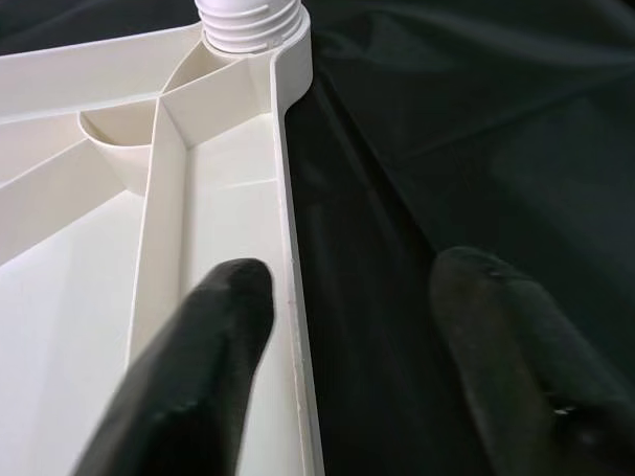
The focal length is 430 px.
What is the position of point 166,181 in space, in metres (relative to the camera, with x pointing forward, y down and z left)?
(0.217, -0.029, 0.077)

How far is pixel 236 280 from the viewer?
8.3 cm

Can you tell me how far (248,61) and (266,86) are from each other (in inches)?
0.67

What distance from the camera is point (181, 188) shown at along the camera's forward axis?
230 mm

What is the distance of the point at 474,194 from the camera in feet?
0.65

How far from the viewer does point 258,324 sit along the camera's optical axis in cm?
8.0

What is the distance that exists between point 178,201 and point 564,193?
18.8 cm

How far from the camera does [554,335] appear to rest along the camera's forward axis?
6.3 centimetres

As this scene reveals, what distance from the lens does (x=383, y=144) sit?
0.749 ft

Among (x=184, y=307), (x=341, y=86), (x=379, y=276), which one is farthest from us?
(x=341, y=86)

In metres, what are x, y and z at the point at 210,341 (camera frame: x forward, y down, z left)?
(0.064, 0.016, 0.016)

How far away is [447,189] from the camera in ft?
0.67

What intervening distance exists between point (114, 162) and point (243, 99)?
0.08 m

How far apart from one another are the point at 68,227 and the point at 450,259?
0.23 m

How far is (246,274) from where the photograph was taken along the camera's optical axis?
0.287 feet

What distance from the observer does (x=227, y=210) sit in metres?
0.22

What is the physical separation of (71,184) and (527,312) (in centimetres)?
24.3

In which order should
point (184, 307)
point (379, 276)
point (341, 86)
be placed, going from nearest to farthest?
point (184, 307), point (379, 276), point (341, 86)

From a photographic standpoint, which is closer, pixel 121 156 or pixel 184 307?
pixel 184 307

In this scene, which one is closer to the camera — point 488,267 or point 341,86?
point 488,267

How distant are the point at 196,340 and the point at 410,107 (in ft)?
0.69

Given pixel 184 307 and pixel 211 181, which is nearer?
pixel 184 307

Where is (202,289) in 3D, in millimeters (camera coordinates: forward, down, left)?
(79, 10, 21)
